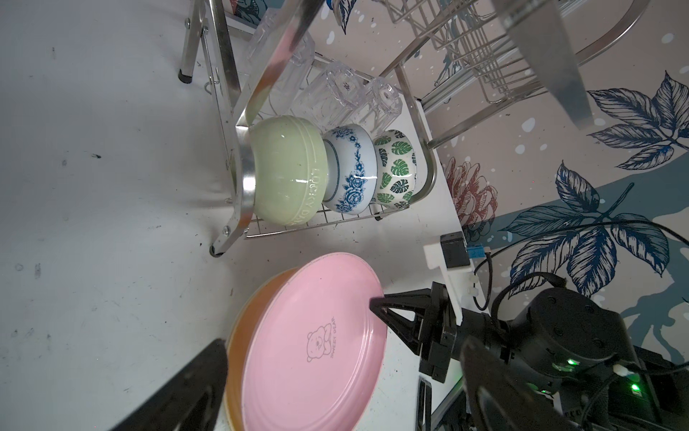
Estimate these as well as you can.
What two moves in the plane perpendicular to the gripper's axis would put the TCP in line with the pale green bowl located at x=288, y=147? Go 4.8 centimetres left and 3.5 centimetres up.
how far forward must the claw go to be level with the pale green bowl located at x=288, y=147 16.5 centimetres ahead.
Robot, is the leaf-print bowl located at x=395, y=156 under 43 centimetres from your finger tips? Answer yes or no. Yes.
